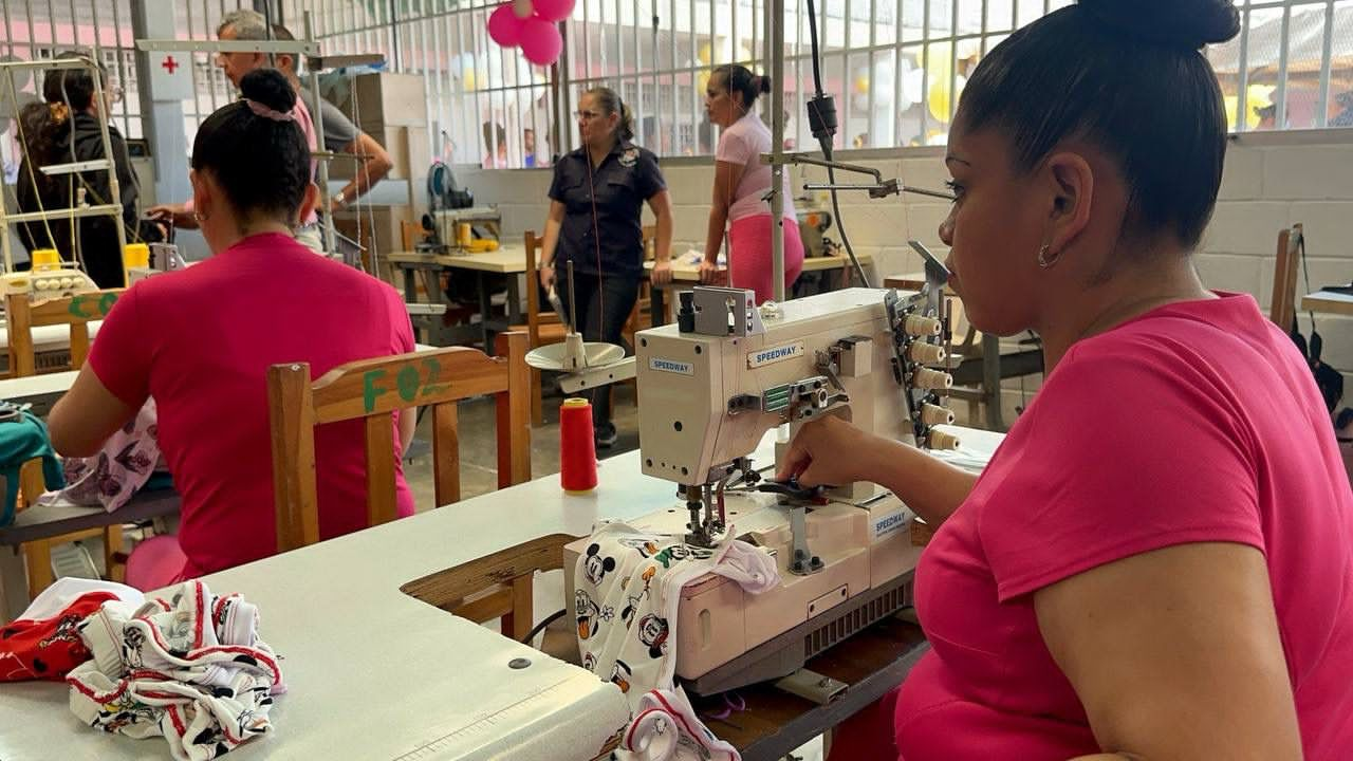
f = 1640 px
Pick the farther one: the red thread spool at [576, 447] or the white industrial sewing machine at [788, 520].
red thread spool
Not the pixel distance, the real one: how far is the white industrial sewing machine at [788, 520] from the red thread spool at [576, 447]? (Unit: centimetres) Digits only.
42.7
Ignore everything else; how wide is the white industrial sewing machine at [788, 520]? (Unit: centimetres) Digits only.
42.8
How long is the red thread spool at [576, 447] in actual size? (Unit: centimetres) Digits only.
12.6
